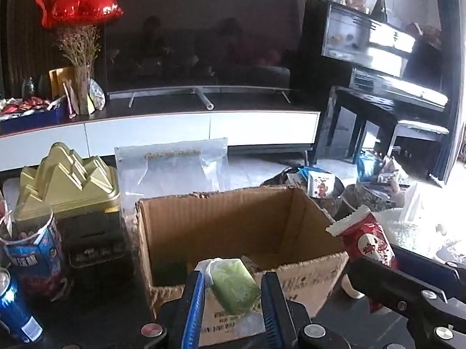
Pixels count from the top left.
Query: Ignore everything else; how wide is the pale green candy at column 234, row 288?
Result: 0.018 m
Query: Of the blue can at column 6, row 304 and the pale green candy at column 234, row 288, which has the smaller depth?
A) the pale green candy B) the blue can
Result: A)
